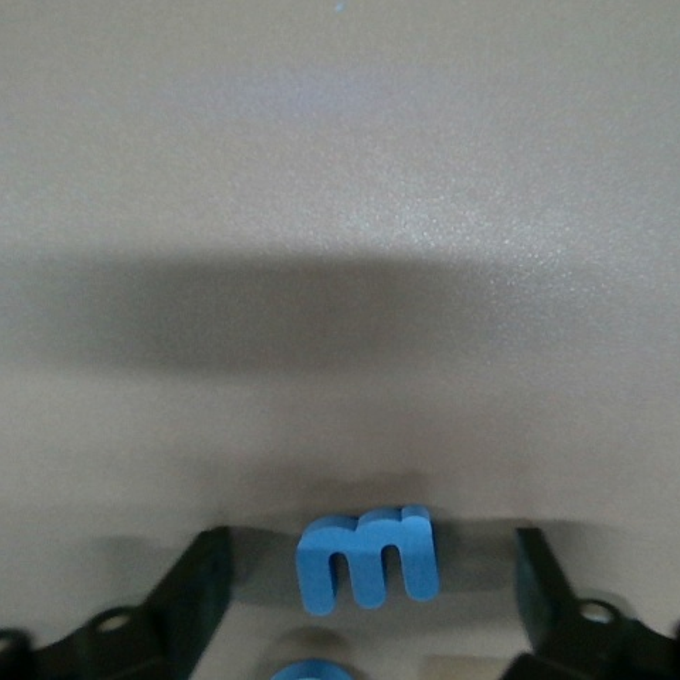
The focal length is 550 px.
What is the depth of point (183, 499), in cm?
14.5
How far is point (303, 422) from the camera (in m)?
0.14
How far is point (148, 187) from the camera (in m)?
0.14
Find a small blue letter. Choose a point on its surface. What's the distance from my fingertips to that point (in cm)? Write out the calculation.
Where the fingertips would meet: pixel (372, 541), depth ≈ 16.4 cm
Small blue letter: pixel (359, 539), depth ≈ 14.2 cm
Forward = object depth - fingertip depth = 14.2 - 16.4 = -2.2 cm
Right of the fingertips ≈ -0.2 cm
Down from the fingertips ≈ -0.9 cm
Straight-line distance = √(forward² + right² + down²) = √((-2.2)² + (-0.2)² + (-0.9)²) = 2.4 cm
